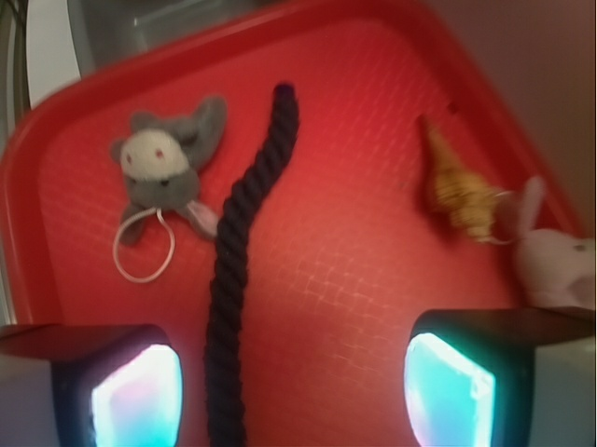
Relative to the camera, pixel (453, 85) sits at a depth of nineteen centimetres.
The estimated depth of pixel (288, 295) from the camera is seventeen centimetres.
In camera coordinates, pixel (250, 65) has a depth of twenty centimetres.
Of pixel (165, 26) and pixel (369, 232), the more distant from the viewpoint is pixel (165, 26).
